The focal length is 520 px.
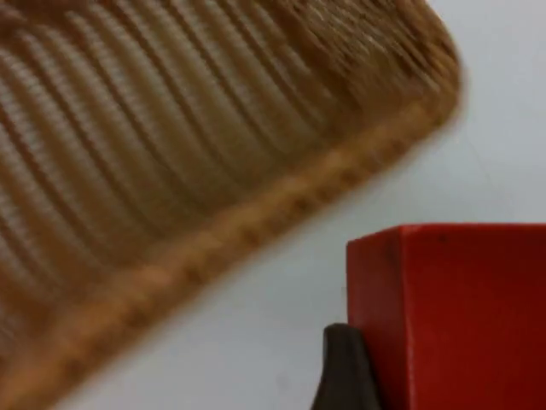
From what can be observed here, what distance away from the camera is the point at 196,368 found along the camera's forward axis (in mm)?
367

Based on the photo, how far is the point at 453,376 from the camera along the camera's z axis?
0.289ft

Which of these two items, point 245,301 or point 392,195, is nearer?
point 245,301

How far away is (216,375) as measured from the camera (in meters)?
0.368

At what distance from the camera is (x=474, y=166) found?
1.479ft

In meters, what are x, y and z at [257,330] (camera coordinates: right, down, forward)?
(-0.011, 0.082, 0.382)

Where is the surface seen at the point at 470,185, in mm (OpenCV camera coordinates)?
(168, -29, 444)

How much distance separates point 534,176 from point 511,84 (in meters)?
0.090

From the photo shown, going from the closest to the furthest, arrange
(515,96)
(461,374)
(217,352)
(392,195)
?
(461,374), (217,352), (392,195), (515,96)

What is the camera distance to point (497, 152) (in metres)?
0.459

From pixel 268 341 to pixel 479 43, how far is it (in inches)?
13.28

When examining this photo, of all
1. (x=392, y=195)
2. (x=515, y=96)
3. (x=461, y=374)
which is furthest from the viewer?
(x=515, y=96)

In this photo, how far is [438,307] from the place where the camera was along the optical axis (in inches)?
3.56

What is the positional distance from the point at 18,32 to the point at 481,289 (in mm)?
421

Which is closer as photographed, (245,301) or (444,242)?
(444,242)

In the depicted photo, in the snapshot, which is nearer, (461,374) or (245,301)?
(461,374)

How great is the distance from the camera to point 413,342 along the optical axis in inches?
3.49

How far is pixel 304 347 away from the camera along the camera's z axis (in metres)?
0.383

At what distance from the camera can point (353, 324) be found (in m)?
0.123

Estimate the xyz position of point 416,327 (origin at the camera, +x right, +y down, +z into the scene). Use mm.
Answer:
(25, 18, 89)

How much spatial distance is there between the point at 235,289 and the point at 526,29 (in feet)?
1.240
